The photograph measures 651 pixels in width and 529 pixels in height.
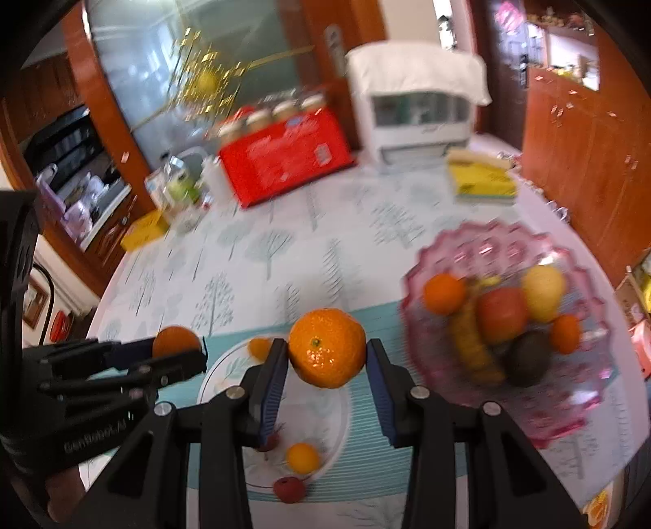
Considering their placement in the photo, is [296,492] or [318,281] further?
[318,281]

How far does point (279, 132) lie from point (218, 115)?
0.831ft

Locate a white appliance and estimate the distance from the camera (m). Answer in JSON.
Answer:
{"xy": [419, 106], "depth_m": 0.400}

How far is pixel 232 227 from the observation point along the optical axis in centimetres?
51.7

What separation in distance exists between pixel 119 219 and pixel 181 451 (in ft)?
6.069

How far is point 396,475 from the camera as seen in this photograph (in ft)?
0.604

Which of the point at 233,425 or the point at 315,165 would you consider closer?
the point at 233,425

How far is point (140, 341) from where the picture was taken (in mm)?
136

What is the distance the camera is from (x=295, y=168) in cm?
51.1

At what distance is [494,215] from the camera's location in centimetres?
36.9

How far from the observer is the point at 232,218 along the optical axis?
0.542 m

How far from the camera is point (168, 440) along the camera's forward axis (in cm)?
5.1

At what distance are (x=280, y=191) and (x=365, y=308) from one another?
1.171 ft

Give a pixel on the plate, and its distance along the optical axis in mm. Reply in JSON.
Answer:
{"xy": [320, 410], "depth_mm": 247}

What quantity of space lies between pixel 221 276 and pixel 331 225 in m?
0.218

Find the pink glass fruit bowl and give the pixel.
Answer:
(570, 414)

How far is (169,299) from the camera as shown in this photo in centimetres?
41.7

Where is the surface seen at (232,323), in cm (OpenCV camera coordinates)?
(-13.9, 6.4, 34.9)

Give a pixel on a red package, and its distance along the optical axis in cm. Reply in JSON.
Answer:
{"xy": [285, 157], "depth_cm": 49.3}

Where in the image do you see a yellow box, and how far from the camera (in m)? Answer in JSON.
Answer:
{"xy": [481, 181], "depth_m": 0.362}

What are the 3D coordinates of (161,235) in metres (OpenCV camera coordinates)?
(-0.472, -0.129, 0.594)

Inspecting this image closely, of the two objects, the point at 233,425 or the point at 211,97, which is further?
the point at 211,97
